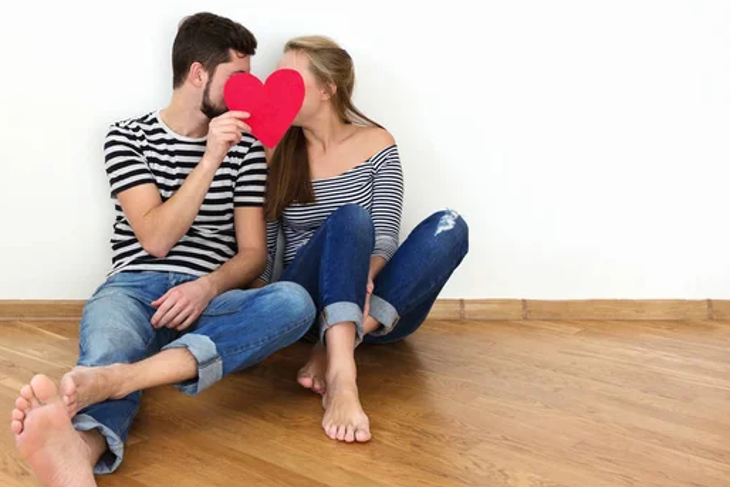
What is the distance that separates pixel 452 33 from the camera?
2302 mm

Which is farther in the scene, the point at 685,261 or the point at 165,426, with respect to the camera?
the point at 685,261

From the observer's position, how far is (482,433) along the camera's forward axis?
5.32 ft

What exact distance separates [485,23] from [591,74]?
11.7 inches

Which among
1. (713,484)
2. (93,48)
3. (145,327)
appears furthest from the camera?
(93,48)

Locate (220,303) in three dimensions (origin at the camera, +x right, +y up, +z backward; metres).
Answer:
(-0.27, -0.11, -1.75)

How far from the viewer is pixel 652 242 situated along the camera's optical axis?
2.39 m

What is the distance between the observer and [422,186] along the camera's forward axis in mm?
2369

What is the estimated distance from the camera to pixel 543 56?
2318mm

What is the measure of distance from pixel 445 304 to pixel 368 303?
1.80 ft

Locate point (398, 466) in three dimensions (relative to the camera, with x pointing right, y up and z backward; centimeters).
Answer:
(5, -36, -148)

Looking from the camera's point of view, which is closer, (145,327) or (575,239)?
(145,327)

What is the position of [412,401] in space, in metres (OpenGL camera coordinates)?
(0.09, -0.31, -1.80)

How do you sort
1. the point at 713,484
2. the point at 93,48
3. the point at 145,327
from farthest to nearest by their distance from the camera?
the point at 93,48, the point at 145,327, the point at 713,484

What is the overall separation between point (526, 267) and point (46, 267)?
1.25 metres

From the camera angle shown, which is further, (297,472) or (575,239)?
(575,239)

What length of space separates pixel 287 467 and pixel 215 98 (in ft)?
2.65

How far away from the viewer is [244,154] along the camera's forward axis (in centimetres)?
198

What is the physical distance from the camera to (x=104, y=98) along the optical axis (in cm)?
230

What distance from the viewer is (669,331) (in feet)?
7.54

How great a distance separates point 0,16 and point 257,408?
4.01 ft

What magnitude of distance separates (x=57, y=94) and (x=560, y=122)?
1265 mm

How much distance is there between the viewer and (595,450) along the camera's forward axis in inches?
60.9
